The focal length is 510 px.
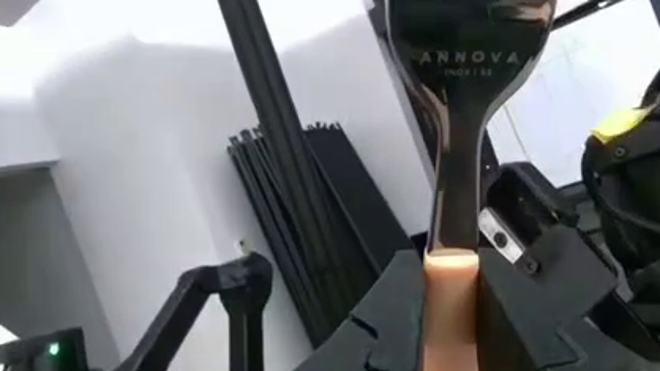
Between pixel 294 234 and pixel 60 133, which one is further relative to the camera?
pixel 60 133

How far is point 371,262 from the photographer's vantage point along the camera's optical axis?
115.94 inches

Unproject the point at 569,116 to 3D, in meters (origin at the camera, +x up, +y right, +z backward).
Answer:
(0.384, 1.323, -2.696)

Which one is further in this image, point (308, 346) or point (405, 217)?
point (405, 217)

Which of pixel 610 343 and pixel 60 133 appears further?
pixel 60 133

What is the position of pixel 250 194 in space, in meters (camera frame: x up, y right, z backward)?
(-0.054, -0.432, -2.949)

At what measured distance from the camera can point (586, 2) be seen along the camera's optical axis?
105.90 inches

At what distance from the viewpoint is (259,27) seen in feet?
1.884

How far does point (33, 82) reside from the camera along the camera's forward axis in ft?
10.623

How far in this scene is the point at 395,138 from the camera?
3428mm

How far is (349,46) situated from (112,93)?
1467 millimetres

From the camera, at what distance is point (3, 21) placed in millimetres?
3167

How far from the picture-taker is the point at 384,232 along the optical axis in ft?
10.478

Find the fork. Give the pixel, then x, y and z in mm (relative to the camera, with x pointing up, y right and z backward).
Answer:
[460,44], at (25, 24, -91)

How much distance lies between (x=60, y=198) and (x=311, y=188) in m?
3.172

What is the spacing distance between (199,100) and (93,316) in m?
1.416

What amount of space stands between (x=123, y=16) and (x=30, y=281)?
1.536 metres

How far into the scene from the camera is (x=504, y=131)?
9.426 ft
